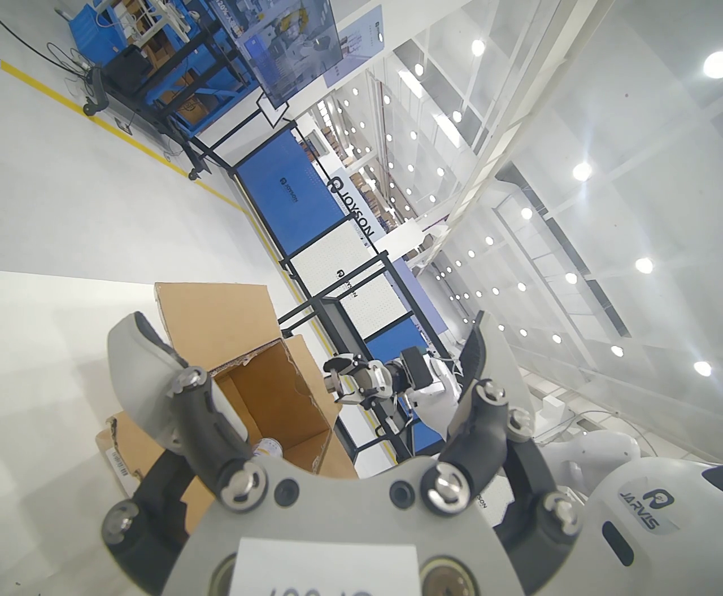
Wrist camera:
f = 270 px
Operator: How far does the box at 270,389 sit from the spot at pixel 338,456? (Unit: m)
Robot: ~0.201 meters
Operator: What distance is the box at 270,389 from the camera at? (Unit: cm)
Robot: ~59.3 centimeters
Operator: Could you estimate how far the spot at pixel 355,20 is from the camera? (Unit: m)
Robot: ~2.535 meters
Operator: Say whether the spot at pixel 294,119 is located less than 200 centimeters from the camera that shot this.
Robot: No
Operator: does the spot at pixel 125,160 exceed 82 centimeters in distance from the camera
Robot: Yes
